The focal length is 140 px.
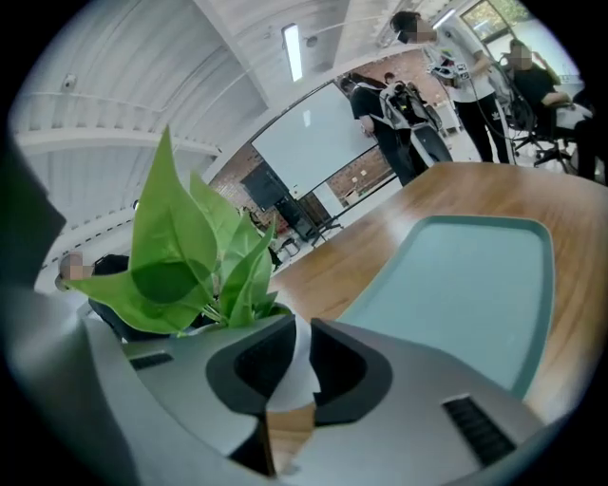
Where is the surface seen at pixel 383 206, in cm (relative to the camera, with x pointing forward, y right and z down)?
(41.7, 25.4, -11.3)

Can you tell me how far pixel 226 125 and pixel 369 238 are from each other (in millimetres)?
3508

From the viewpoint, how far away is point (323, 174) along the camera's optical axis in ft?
4.92

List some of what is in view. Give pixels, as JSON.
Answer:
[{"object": "white pot", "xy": [296, 365]}]

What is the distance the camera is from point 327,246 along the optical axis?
1.509 feet

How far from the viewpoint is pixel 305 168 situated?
1491mm

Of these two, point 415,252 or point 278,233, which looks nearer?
point 415,252

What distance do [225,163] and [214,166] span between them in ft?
1.02

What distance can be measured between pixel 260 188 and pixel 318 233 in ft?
4.18

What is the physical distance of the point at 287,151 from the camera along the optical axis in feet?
4.71

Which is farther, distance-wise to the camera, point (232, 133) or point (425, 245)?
point (232, 133)

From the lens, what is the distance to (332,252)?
41.3cm

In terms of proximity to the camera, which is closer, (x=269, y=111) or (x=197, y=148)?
(x=197, y=148)

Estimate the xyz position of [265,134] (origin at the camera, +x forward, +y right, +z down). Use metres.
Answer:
(1.376, -0.430, -1.218)

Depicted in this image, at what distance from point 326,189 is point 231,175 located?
2.16 metres

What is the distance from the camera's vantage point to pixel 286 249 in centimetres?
281.6

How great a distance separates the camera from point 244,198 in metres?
3.09

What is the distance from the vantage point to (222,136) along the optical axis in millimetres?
2460
